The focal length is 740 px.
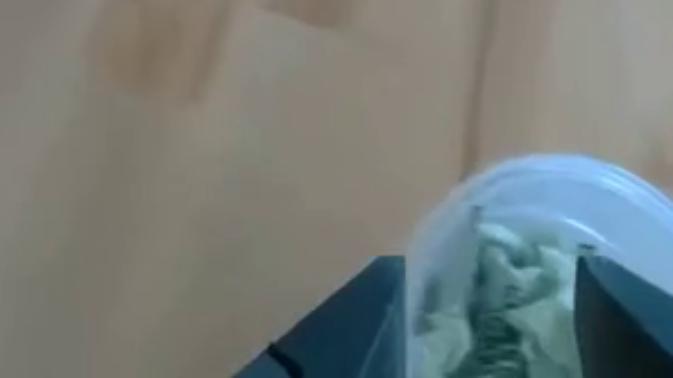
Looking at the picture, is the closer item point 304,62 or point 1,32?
point 1,32

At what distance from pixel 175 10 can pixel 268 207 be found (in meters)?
0.080

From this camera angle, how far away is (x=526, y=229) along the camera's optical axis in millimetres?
210

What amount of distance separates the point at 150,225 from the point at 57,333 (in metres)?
0.042

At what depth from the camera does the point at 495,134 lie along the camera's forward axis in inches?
11.51

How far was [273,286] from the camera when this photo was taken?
0.249m

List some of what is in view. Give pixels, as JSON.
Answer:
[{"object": "cup", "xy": [560, 342]}]

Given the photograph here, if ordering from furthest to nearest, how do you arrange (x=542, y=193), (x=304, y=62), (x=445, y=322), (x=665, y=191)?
1. (x=665, y=191)
2. (x=304, y=62)
3. (x=542, y=193)
4. (x=445, y=322)

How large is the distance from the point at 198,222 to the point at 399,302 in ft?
0.547

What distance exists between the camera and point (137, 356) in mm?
232

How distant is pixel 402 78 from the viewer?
0.953ft

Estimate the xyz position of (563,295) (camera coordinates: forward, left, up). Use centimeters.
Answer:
(18.7, -5.9, -2.8)

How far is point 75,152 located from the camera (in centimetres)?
24.8

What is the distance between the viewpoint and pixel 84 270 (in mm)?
237

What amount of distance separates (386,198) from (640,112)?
0.132m

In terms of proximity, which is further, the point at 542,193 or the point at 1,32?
the point at 1,32

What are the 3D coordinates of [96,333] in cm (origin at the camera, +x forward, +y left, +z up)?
(23.1, 7.0, -4.3)

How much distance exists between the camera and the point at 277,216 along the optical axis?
0.847ft
